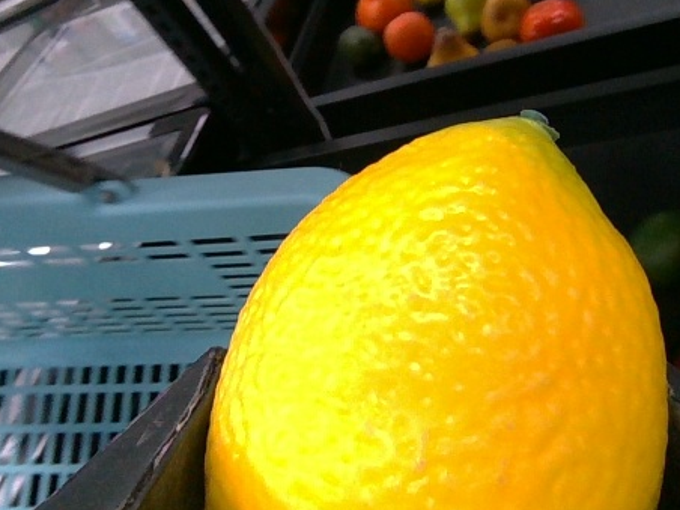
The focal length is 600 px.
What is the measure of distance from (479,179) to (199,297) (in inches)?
11.76

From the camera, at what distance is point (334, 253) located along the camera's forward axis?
0.074m

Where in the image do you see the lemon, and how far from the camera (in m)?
[440, 381], 0.065 m

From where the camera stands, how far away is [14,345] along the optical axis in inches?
17.21

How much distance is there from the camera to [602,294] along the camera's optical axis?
0.230 feet

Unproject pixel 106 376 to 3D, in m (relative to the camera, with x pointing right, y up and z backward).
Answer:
(-0.164, -0.085, -0.431)

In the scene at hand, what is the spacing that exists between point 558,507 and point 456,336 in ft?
0.069

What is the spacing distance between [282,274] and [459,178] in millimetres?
26

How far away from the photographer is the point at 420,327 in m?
0.067

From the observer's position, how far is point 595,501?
6.5cm

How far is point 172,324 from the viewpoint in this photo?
15.77 inches

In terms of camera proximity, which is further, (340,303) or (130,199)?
(130,199)

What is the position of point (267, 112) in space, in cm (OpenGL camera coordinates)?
(-9.5, 18.8, -78.7)

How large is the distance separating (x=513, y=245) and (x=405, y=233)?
0.50 inches

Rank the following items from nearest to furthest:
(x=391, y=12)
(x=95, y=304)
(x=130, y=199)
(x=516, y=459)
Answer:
(x=516, y=459), (x=130, y=199), (x=95, y=304), (x=391, y=12)

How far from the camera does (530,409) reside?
6.4 centimetres

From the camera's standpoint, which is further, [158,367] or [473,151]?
[158,367]

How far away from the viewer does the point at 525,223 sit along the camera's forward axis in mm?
71
